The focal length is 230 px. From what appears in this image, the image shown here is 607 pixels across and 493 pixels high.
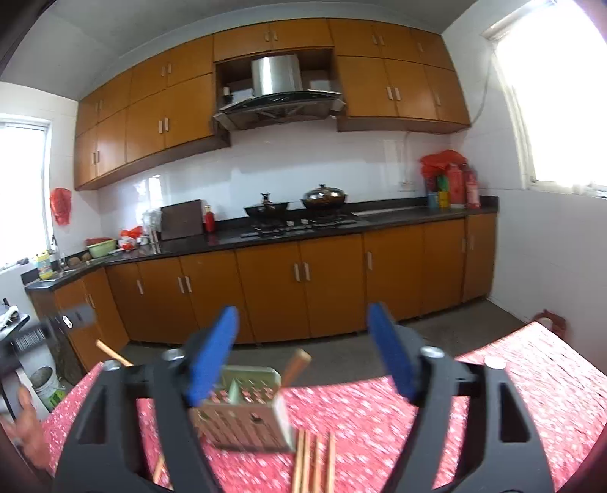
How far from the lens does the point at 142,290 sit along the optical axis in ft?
4.55

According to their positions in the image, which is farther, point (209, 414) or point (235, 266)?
point (235, 266)

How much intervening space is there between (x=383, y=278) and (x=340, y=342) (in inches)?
20.23

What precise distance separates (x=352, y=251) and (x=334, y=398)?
1079 mm

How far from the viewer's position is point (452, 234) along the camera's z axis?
1373mm

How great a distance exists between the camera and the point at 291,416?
0.33m

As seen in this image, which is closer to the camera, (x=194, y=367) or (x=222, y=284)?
(x=194, y=367)

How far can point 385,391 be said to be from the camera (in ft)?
1.15

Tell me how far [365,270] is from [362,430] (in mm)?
1178

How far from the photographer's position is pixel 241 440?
9.78 inches

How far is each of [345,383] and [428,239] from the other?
3.350 feet

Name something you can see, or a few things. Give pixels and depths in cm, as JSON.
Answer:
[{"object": "holder", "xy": [242, 413], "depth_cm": 22.6}]

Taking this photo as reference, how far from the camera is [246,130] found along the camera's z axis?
175.2 cm

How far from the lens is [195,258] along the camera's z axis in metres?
1.35

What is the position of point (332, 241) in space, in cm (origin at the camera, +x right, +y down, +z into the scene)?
(17.6, -3.0, 136.7)

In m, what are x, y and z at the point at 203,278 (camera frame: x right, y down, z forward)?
(-0.625, 0.200, 1.381)

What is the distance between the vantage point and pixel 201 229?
5.996 feet

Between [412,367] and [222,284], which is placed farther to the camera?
[222,284]
